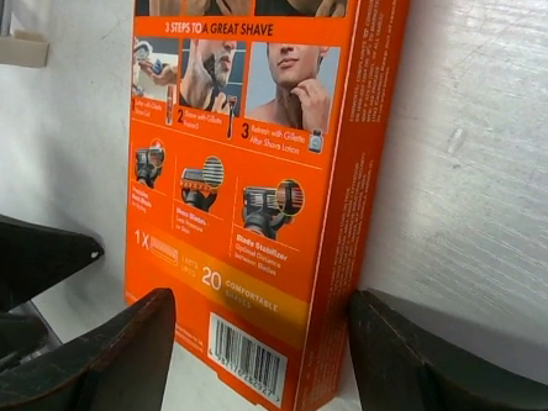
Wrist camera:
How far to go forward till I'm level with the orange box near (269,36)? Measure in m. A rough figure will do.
0.04 meters
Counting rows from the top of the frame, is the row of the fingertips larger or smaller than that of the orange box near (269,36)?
Larger
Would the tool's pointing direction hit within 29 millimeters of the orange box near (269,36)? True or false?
False
